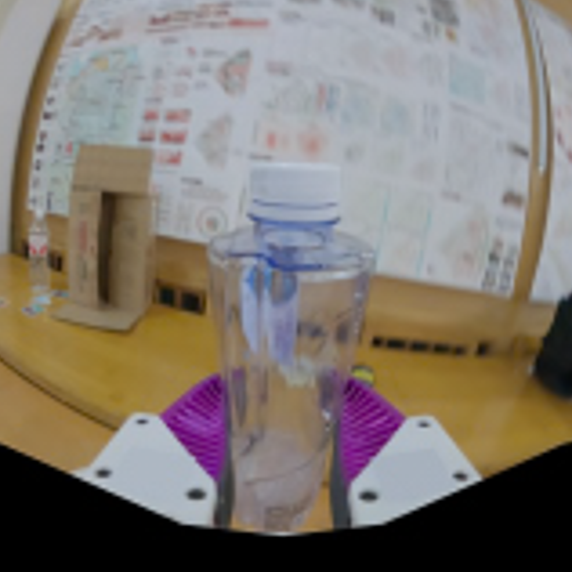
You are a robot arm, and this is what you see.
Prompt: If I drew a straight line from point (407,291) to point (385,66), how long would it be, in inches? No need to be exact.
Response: ~24 in

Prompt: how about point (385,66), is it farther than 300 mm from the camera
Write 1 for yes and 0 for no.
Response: 1

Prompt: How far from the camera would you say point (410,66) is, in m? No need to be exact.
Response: ~0.65 m

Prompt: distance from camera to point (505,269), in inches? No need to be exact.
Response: ~30 in

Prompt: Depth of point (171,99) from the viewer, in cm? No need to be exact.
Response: ~73 cm

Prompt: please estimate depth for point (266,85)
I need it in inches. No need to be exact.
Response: ~28 in

